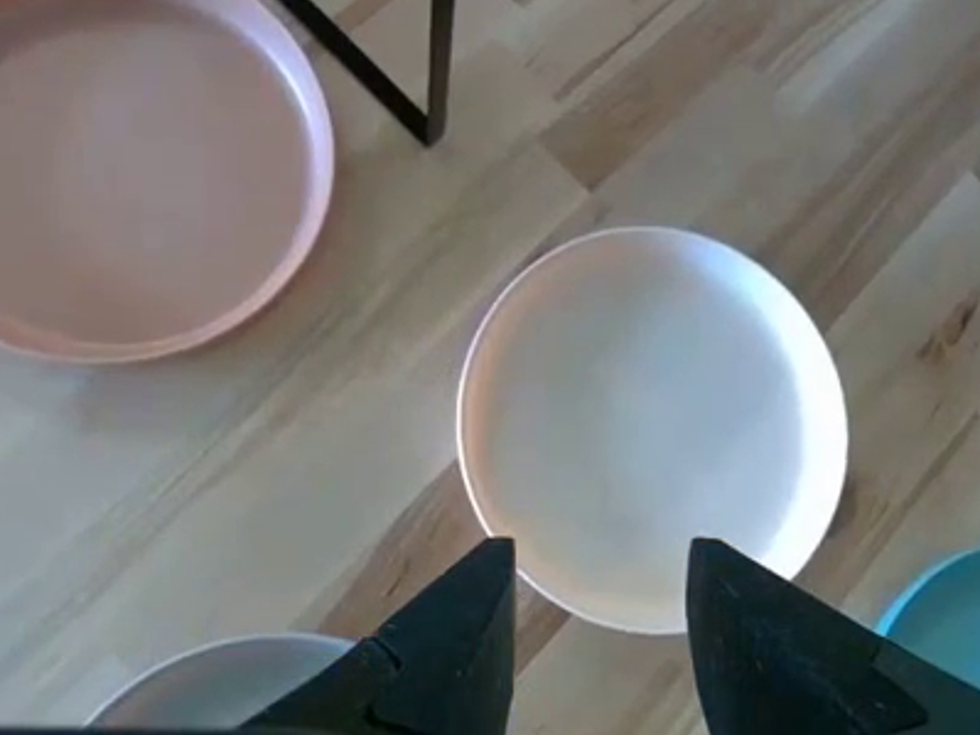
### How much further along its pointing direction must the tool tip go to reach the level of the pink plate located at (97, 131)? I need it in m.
0.28 metres

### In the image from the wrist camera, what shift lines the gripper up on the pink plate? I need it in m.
0.21 metres left / 0.06 metres up

